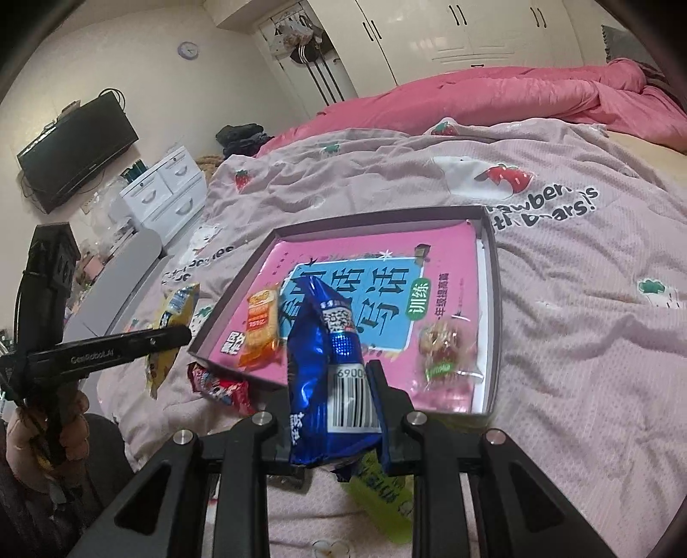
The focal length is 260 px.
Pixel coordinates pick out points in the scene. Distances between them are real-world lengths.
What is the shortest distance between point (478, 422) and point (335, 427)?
111 mm

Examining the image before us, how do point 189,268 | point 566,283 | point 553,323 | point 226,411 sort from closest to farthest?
point 553,323
point 566,283
point 226,411
point 189,268

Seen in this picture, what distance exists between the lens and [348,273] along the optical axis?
29.7cm

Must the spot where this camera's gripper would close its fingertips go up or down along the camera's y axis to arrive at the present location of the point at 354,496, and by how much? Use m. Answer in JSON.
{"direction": "down", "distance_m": 0.097}

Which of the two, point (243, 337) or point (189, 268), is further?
point (189, 268)

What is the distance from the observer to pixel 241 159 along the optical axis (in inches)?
26.52

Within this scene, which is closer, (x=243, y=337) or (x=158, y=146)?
(x=243, y=337)

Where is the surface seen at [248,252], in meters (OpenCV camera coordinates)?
(-0.156, -0.081, 0.422)

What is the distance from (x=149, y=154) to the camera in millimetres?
1263

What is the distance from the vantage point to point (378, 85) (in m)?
1.842

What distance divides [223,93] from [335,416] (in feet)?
9.308

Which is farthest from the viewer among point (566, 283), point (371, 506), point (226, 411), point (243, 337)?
point (243, 337)

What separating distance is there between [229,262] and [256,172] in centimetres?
35.4

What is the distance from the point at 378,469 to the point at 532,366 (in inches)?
5.06

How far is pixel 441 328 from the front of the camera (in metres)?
0.162

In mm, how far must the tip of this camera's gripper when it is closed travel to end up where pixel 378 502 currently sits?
95

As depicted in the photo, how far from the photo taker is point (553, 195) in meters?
0.218

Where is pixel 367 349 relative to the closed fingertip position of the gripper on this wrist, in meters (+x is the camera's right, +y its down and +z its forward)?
(0.022, 0.006, 0.092)

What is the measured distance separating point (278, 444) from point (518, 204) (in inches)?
13.71

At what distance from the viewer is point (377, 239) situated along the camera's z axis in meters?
0.323

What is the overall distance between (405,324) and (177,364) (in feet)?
0.973

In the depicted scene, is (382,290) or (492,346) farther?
(382,290)

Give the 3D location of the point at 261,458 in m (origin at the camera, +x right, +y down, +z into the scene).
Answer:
(-0.022, 0.044, 0.061)

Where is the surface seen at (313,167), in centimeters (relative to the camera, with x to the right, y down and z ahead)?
(-6.0, -28.9, 52.2)

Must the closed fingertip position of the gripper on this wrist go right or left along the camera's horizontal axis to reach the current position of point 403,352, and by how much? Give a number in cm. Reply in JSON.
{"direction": "right", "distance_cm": 5.0}

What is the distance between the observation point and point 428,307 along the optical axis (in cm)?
22.7

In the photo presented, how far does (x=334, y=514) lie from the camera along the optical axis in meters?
0.139
